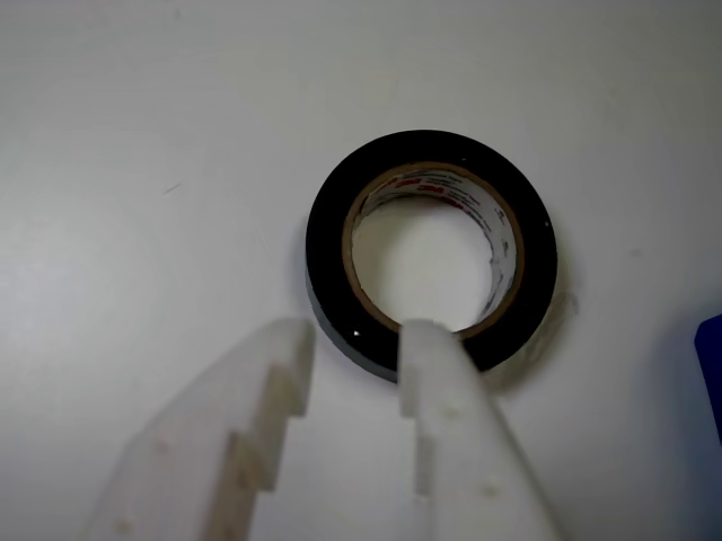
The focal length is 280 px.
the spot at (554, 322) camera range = 6.2 in
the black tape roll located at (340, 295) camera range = 5.0 in
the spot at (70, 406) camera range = 5.6 in
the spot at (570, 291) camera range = 6.3 in
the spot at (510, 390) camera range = 6.0 in
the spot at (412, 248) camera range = 6.1 in
